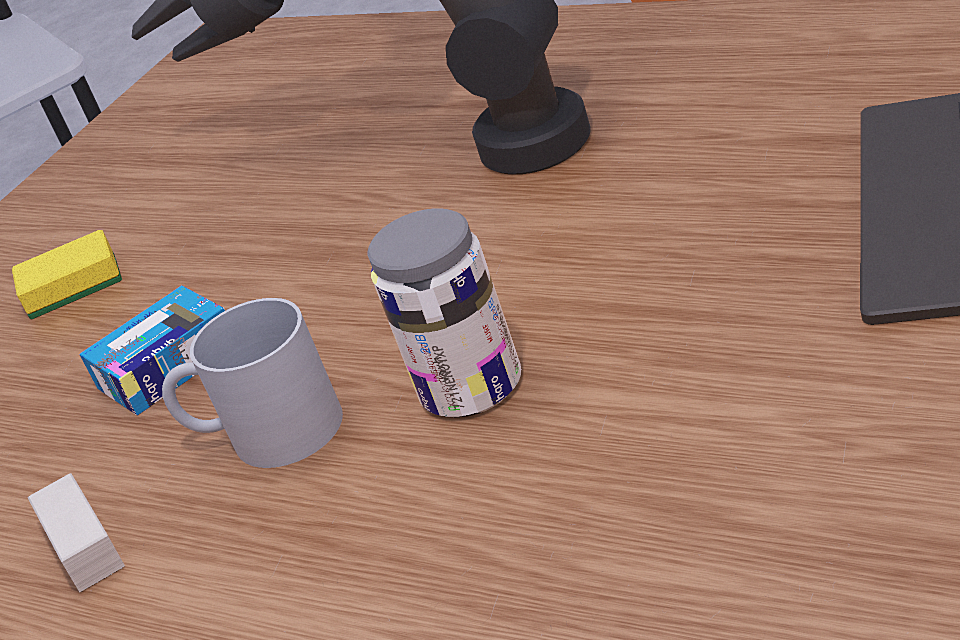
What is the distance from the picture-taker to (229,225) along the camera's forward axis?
61.42 inches

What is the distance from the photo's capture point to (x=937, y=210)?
122.8 centimetres

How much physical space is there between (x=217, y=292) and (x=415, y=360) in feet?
1.139

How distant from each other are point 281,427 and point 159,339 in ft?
0.652

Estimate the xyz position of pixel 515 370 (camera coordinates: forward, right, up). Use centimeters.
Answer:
(120.8, 2.7, -3.8)

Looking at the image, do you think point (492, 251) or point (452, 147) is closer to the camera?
point (492, 251)

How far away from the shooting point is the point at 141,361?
4.341 feet

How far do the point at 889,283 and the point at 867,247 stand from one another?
0.172ft

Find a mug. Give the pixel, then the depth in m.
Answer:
(263, 393), 1.181 m

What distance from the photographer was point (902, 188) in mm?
1265

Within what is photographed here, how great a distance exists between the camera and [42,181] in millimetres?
1768

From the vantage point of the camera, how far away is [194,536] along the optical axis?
46.47 inches

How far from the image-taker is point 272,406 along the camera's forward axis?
118.8cm

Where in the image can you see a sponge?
(66,274)

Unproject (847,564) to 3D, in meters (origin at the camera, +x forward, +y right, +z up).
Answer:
(0.977, 0.226, -0.150)

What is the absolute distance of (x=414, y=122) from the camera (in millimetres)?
1628

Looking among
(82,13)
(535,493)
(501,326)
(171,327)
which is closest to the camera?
(535,493)

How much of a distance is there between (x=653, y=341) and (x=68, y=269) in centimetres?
60.5

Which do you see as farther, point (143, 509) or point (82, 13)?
point (82, 13)
